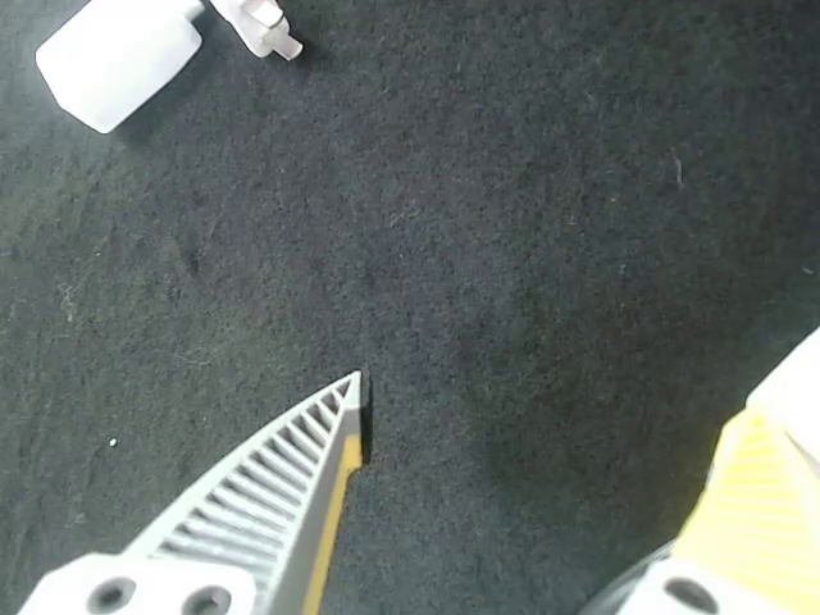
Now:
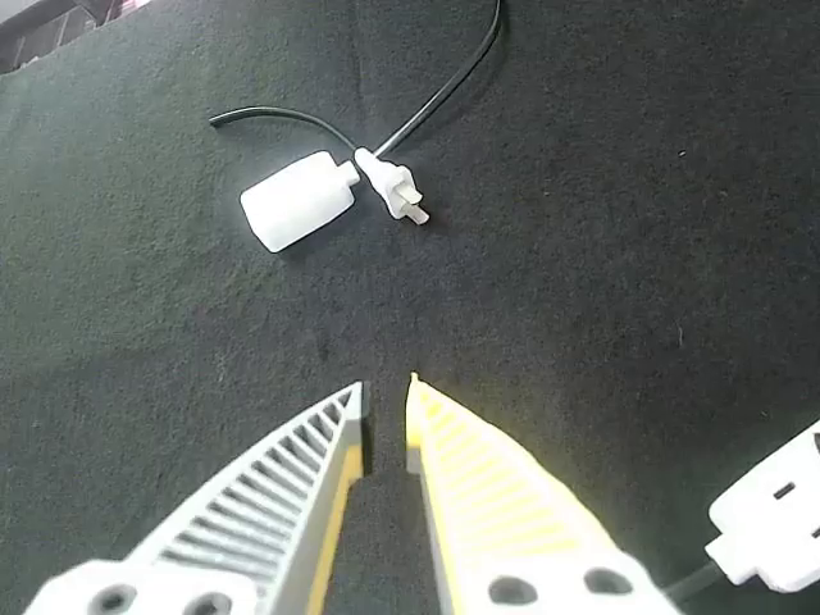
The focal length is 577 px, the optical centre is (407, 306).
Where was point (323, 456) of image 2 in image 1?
on the gripper
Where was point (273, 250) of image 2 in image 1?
[103, 131]
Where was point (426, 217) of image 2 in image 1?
[299, 48]
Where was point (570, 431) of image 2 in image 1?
[531, 331]
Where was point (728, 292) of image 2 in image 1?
[745, 94]
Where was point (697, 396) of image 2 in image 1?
[708, 258]
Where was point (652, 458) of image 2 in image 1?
[649, 355]
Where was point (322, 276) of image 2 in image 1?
[174, 157]
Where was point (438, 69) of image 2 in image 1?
out of view
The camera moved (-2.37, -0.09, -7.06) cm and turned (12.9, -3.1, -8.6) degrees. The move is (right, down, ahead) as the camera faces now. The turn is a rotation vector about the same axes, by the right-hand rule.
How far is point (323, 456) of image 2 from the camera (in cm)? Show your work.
Match in image 1: it moves with the camera, so can't triangulate
Depth by eye ≈ 11.0 cm
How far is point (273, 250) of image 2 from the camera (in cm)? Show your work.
Match in image 1: (103, 131)
Lens distortion: small
With the camera's turn undone = (103, 131) rotated by (-12.9, 3.1, 8.6) degrees = (173, 231)
Disparity in x = 173 - 273 = -100 px
Pixels from centre = 173 - 407 = -234 px
Depth = (focal length × move right - pixels from centre × move ahead) / disparity = (577 × (-2.37) - (-234) × (-7.06)) / (-100) = (-1367.49 - 1652.04) / (-100) = -3019.53 / (-100) = 30.2 cm
